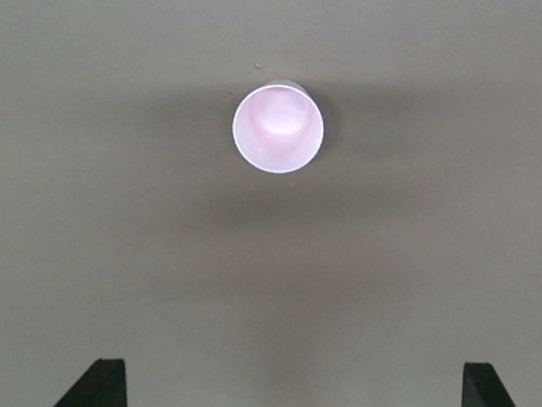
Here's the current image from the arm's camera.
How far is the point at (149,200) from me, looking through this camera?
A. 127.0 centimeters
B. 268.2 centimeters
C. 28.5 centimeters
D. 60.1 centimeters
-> D. 60.1 centimeters
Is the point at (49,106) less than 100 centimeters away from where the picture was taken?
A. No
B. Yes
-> B. Yes
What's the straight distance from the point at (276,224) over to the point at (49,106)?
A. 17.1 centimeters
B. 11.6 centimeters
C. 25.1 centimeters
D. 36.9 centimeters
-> C. 25.1 centimeters
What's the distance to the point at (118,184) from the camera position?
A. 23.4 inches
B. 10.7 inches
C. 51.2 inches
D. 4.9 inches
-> A. 23.4 inches
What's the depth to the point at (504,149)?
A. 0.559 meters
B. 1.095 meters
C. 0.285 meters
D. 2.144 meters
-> A. 0.559 meters
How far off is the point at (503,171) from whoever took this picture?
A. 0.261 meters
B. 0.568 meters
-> B. 0.568 meters
